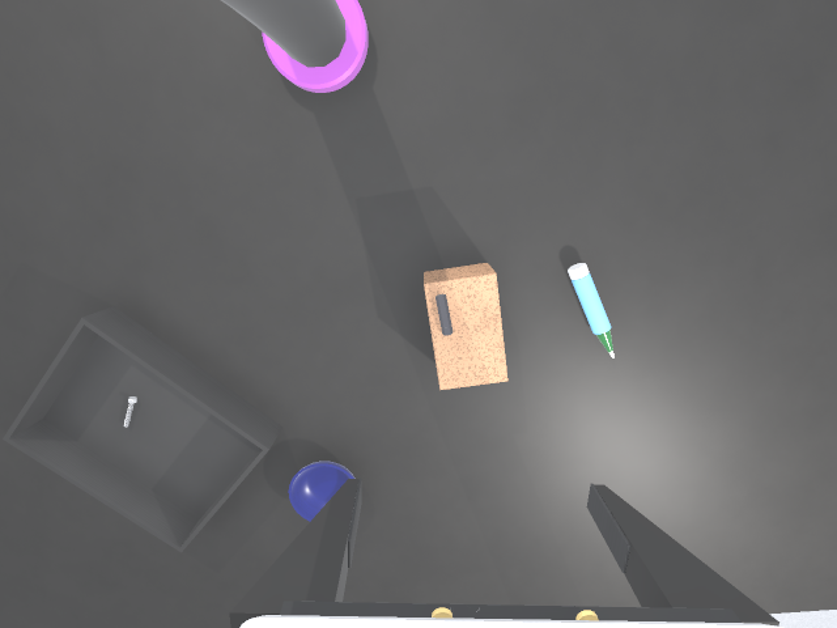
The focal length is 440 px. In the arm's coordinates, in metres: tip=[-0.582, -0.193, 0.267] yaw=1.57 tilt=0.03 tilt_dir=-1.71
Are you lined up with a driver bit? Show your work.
Driver bit: at (444, 314)
Spot straight below the gripper: (447, 318)
Error right in the image ≈ -0.003 m
Error up in the image ≈ 0.004 m
Image right, in the arm's axes = (cos(yaw), sin(yaw)) = (cos(1.57), sin(1.57)) = (0.001, 1.000)
Image up, in the arm's axes = (-sin(yaw), cos(yaw)) = (-1.000, 0.001)
Move = error right × image right + error up × image up = -0.003 × (0.001, 1.000) + 0.004 × (-1.000, 0.001) = (-0.004, -0.003) m
New position = tip + move = (-0.582, -0.193) + (-0.004, -0.003) = (-0.586, -0.196) m
Length of the move = √((-0.004)² + (-0.003)²) = 0.005 m
Lined up (within 0.02 m)? 0.005 < 0.02, so yes
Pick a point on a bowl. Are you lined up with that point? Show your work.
Bowl: at (317, 487)
Spot straight below the gripper: (447, 318)
Error right in the image ≈ -0.137 m
Error up in the image ≈ -0.231 m
Image right, in the arm's axes = (cos(yaw), sin(yaw)) = (cos(1.57), sin(1.57)) = (0.001, 1.000)
Image up, in the arm's axes = (-sin(yaw), cos(yaw)) = (-1.000, 0.001)
Move = error right × image right + error up × image up = -0.137 × (0.001, 1.000) + (-0.231) × (-1.000, 0.001) = (0.231, -0.137) m
New position = tip + move = (-0.582, -0.193) + (0.231, -0.137) = (-0.351, -0.330) m
Length of the move = √(0.231² + (-0.137)²) = 0.269 m
Lined up (within 0.02 m)? 0.269 ≥ 0.02, so no
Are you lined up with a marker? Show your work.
Marker: at (591, 304)
Spot straight below the gripper: (447, 318)
Error right in the image ≈ 0.145 m
Error up in the image ≈ 0.006 m
Image right, in the arm's axes = (cos(yaw), sin(yaw)) = (cos(1.57), sin(1.57)) = (0.001, 1.000)
Image up, in the arm's axes = (-sin(yaw), cos(yaw)) = (-1.000, 0.001)
Move = error right × image right + error up × image up = 0.145 × (0.001, 1.000) + 0.006 × (-1.000, 0.001) = (-0.006, 0.145) m
New position = tip + move = (-0.582, -0.193) + (-0.006, 0.145) = (-0.588, -0.048) m
Length of the move = √((-0.006)² + 0.145²) = 0.145 m
Lined up (within 0.02 m)? 0.145 ≥ 0.02, so no
